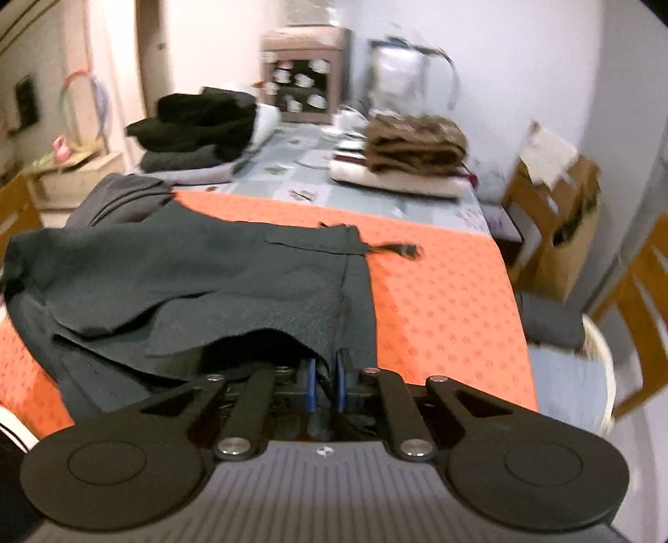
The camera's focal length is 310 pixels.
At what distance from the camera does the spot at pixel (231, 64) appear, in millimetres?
Roughly 1047 mm from the viewpoint.
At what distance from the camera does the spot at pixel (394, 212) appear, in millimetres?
Roughly 536 mm from the viewpoint.
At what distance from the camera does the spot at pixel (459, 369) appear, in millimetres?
Roughly 306 mm from the viewpoint.
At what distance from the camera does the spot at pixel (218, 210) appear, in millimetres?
Roughly 535 mm from the viewpoint.
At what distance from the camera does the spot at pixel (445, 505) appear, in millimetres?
Roughly 40 mm from the viewpoint.
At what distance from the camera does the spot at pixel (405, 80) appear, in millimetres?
Roughly 706 mm from the viewpoint.
